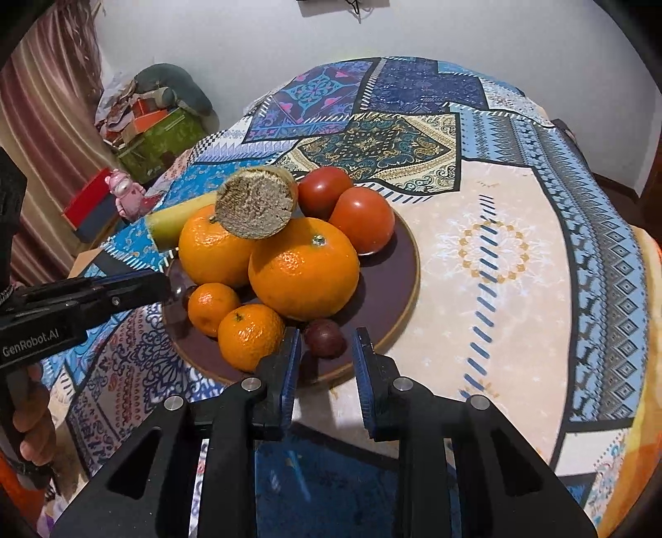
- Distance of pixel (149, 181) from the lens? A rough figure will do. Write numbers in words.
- Forty-nine inches.
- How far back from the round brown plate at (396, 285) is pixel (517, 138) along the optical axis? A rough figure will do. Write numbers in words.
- Three inches.
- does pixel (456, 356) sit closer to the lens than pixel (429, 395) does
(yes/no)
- No.
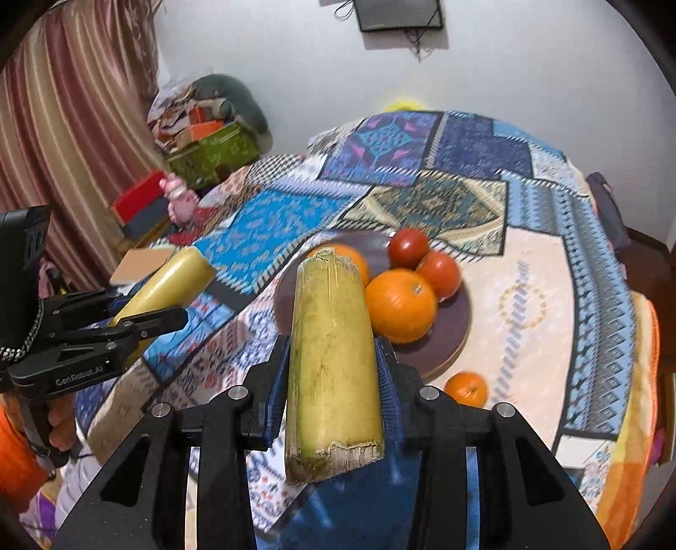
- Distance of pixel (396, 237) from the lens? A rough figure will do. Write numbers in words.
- Eleven inches.
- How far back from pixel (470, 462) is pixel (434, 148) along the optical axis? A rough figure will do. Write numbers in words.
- Twelve inches.
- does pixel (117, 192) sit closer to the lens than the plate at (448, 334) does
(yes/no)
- No.
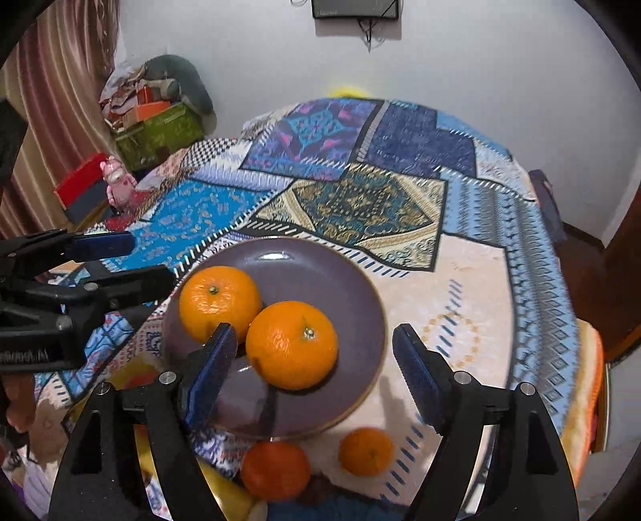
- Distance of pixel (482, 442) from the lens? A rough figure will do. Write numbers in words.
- Five inches.
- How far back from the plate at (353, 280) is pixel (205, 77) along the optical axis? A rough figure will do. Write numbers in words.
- Thirty-four inches.
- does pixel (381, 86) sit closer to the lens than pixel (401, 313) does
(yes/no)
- No.
